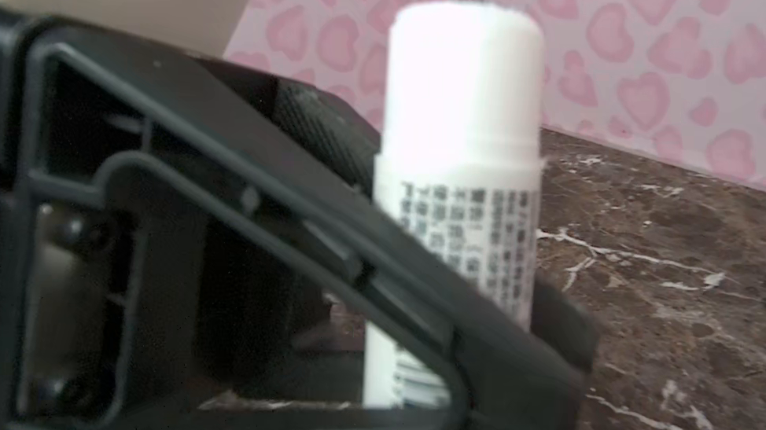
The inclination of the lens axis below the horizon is 32 deg.
